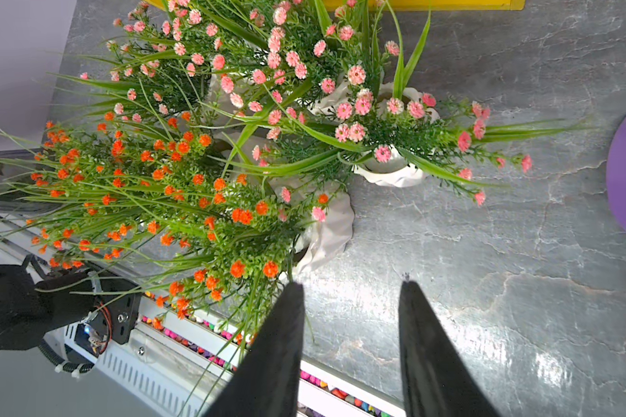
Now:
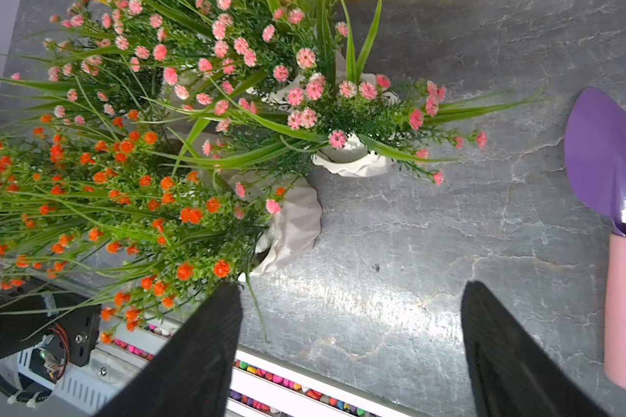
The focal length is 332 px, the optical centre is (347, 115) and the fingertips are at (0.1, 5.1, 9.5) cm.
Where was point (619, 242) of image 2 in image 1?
out of view
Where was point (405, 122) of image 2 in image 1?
[451, 142]
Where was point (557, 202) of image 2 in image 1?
[596, 226]
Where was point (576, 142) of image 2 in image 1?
[621, 167]
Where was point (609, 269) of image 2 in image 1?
out of view
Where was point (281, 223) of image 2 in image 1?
[318, 227]
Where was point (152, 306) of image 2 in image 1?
[199, 297]
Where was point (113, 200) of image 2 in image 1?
[168, 195]
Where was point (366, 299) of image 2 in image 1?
[394, 306]
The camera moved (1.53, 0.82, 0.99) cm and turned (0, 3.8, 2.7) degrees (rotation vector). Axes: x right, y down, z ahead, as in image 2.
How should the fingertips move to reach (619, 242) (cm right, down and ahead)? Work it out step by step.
In image 1: out of view, so can't triangulate
Depth by eye: about 24.5 cm
Right of the camera: about 20.1 cm
Down from the camera: about 8.9 cm
Offset = (right, down, depth) - fingertips = (20.1, 8.9, 24.5) - (0.1, 5.1, 9.5) = (20.0, 3.8, 15.0) cm
Would closing now pinch that exact spot? no
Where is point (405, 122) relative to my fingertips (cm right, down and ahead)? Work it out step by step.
In image 1: (451, 142)
Lens distortion: small
Without the rotation = (451, 142) rotated by (0, -3.8, -2.7) degrees = (428, 137)
Shift in x = 428 - 405 = 23 px
Pixels from centre = 428 - 347 = 81 px
Depth = (focal length * move right - pixels from centre * move ahead) / shift = (332 * 1.53 - 81 * 0.99) / 23 = (507.96 - 80.19) / 23 = 427.77 / 23 = 18.6 cm
Right of the camera = (x - centre x) * depth / focal length = (405 - 347) * 18.6 / 332 = 3.2 cm
Down from the camera = (y - centre y) * depth / focal length = (122 - 115) * 18.6 / 332 = 0.4 cm
Offset = (right, down, depth) - fingertips = (3.2, 0.4, 18.6) - (0.1, 5.1, 9.5) = (3.1, -4.7, 9.1) cm
Would closing now pinch that exact spot? no
